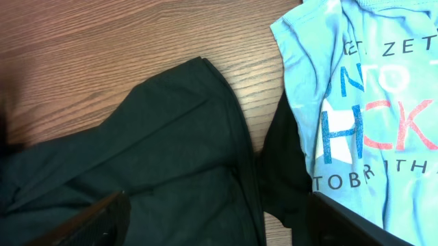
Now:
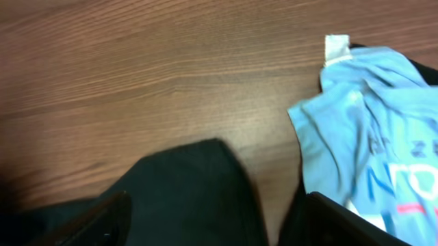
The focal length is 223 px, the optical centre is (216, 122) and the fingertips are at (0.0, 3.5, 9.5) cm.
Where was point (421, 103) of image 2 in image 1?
[394, 1]
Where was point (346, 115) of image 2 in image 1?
[324, 22]
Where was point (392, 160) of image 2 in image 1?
[364, 60]
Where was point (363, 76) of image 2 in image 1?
out of view
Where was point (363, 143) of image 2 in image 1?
[338, 47]
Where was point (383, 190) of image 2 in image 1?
[355, 88]
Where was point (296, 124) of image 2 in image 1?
[278, 38]
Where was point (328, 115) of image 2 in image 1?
[308, 25]
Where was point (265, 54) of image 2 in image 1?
out of view
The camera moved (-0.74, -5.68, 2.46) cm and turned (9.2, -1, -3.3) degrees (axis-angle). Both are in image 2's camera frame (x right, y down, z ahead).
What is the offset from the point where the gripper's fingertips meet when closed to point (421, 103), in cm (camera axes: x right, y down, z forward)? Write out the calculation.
In image 1: (394, 1)
Lens distortion: small
Without the rotation = (394, 1) rotated by (-9.2, 1, 3.3) degrees = (394, 52)
Shift in y = 52 - 103 = -51 px
Pixels from centre = 52 - 122 = -70 px
Depth = (focal length * move down - pixels from centre * move ahead) / shift = (223 * (-5.68) - (-70) * 2.46) / (-51) = (-1266.64 - (-172.2)) / (-51) = -1094.44 / (-51) = 21.5 cm
Right of the camera ≈ 20.0 cm
Down from the camera ≈ -1.8 cm
From the fingertips = (right, down, depth) - fingertips = (20.0, -1.8, 21.5) - (0.0, 3.5, 9.5) = (20.0, -5.3, 12.0) cm
Would closing now pinch that exact spot? no
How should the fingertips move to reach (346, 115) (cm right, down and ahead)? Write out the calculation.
In image 1: (324, 22)
Lens distortion: small
Without the rotation = (324, 22) rotated by (-9.2, 1, 3.3) degrees = (327, 68)
Shift in y = 68 - 115 = -47 px
Pixels from centre = 68 - 122 = -54 px
Depth = (focal length * move down - pixels from centre * move ahead) / shift = (223 * (-5.68) - (-54) * 2.46) / (-47) = (-1266.64 - (-132.84)) / (-47) = -1133.8 / (-47) = 24.1 cm
Right of the camera = (x - centre x) * depth / focal length = (346 - 216) * 24.1 / 223 = 14.0 cm
Down from the camera = (y - centre y) * depth / focal length = (115 - 122) * 24.1 / 223 = -0.8 cm
From the fingertips = (right, down, depth) - fingertips = (14.0, -0.8, 24.1) - (0.0, 3.5, 9.5) = (14.0, -4.3, 14.6) cm
Would closing now pinch that exact spot? no
